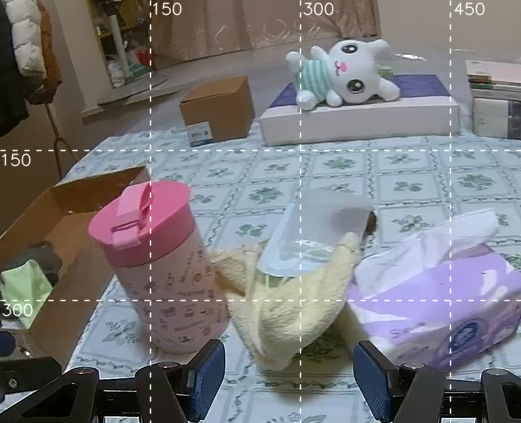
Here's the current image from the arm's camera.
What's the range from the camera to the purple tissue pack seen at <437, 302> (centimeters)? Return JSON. {"estimate_cm": 22.9}
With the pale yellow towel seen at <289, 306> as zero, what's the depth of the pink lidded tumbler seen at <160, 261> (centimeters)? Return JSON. {"estimate_cm": 4.5}
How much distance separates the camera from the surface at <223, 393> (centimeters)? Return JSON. {"estimate_cm": 28.4}
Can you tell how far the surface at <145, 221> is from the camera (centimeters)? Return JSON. {"estimate_cm": 28.0}
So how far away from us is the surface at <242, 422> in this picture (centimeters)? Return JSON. {"estimate_cm": 25.6}
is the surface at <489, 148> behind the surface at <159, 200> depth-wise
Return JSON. {"estimate": true}
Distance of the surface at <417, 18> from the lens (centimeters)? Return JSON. {"estimate_cm": 124.5}
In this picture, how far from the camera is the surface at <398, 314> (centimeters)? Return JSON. {"estimate_cm": 22.9}
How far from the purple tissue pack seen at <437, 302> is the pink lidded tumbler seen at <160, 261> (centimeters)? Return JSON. {"estimate_cm": 20.5}
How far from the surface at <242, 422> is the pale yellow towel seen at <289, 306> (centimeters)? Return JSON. {"estimate_cm": 10.4}
